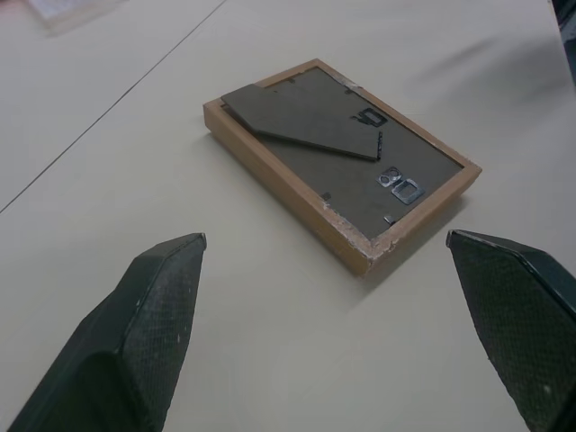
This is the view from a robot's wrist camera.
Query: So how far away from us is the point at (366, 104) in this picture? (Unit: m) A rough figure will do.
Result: 0.30
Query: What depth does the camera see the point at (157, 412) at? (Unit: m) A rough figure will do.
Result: 0.07
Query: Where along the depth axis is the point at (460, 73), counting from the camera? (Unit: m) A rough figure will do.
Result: 0.38
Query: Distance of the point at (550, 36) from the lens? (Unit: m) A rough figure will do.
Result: 0.45
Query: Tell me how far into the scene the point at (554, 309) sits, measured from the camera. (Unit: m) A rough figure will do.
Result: 0.06
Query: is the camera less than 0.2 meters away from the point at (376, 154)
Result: No.
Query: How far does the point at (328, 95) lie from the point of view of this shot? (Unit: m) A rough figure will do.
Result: 0.30
